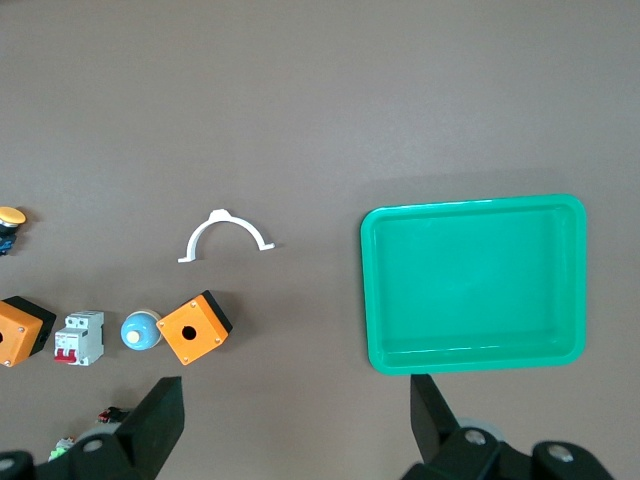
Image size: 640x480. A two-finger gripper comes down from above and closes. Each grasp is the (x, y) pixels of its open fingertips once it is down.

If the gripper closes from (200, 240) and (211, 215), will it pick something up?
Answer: No

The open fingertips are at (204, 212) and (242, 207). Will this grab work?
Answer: No

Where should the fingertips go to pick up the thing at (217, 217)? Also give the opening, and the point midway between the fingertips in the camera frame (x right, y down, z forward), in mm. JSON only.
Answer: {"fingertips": [[217, 203], [222, 228]], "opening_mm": 39, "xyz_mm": [-160, -40, 606]}

